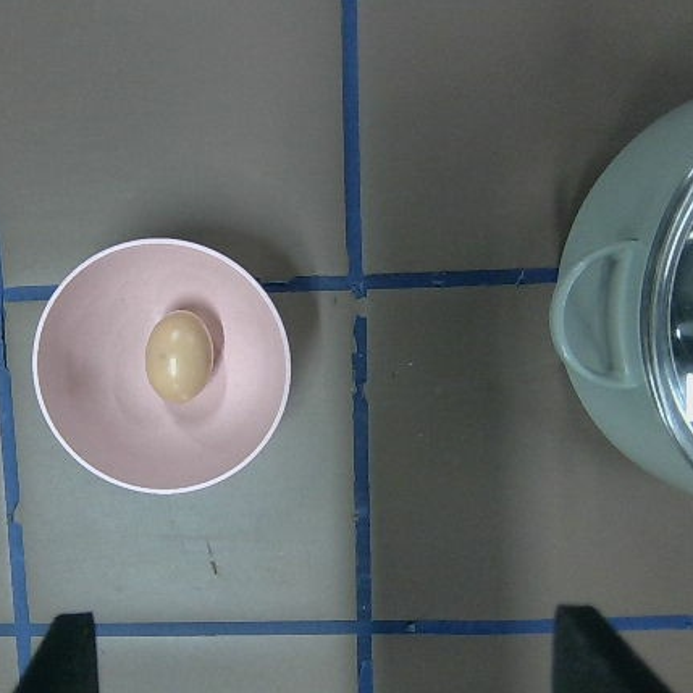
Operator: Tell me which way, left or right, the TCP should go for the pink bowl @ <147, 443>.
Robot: It's left for the pink bowl @ <147, 443>.
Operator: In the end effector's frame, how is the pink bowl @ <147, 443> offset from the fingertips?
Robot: Shift 84 mm left, 28 mm down and 311 mm forward.
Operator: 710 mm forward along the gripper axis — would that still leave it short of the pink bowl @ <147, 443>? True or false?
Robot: False
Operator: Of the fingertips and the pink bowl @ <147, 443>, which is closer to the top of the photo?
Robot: The pink bowl @ <147, 443> is nearer the top of the photo than the fingertips.
